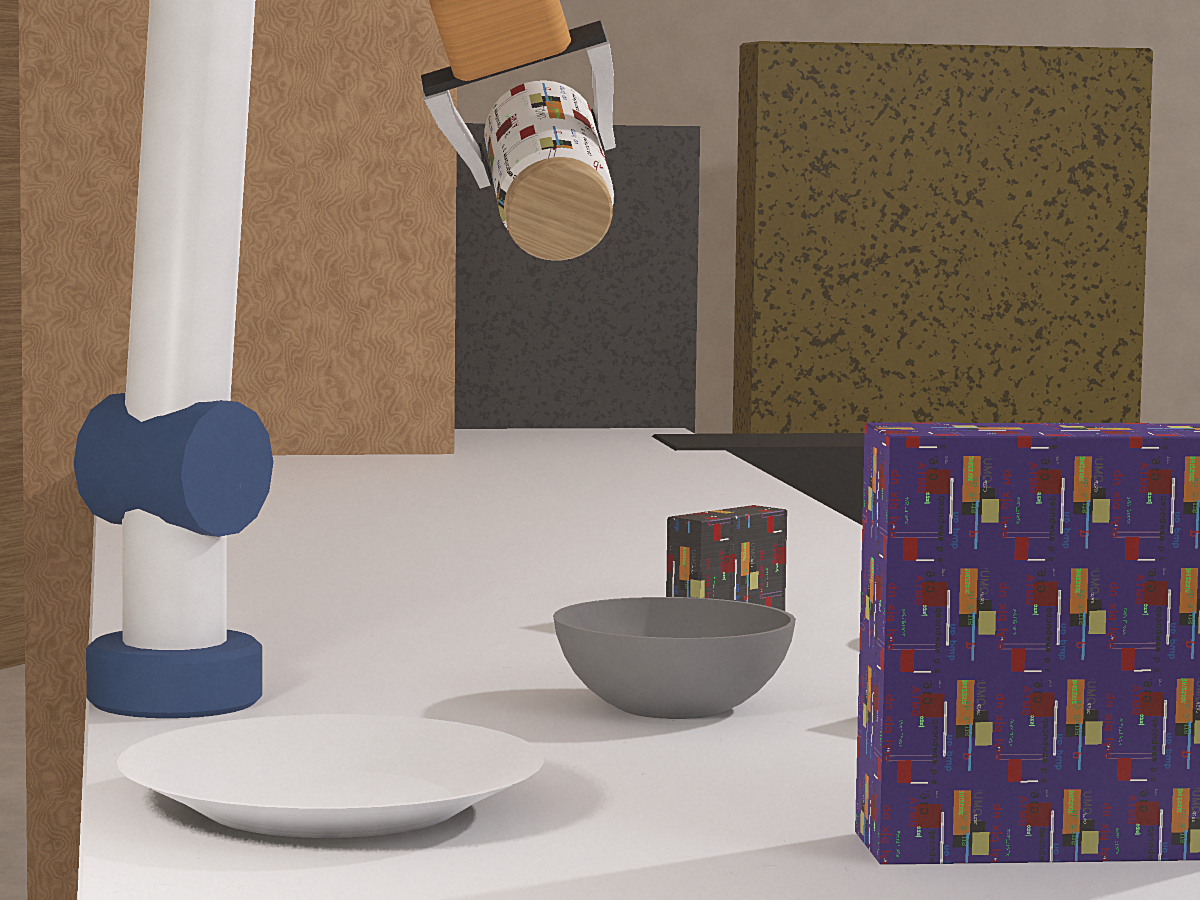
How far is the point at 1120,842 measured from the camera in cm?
129.1

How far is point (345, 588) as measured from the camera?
6.602ft

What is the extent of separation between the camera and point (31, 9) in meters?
2.708

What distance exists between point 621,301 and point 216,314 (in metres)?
1.510

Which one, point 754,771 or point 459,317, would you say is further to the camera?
point 459,317

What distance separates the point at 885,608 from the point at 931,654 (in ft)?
0.097

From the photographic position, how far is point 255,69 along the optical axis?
9.021 ft

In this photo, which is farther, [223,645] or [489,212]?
[489,212]

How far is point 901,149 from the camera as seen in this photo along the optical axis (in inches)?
161.48

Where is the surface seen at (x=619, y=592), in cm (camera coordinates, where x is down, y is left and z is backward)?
(10.0, -1.4, -201.1)

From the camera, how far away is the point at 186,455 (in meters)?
1.550

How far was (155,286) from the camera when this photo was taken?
5.157 feet

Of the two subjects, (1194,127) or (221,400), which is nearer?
(221,400)

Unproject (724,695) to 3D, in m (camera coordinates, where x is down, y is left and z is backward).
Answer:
(0.135, -0.068, -1.571)

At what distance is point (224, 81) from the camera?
1571 millimetres

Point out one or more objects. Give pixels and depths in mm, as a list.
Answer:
- jar (549, 170): 1803 mm
- plate (330, 771): 1432 mm

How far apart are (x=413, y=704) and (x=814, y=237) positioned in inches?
100.44

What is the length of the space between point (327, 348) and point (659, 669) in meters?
1.295
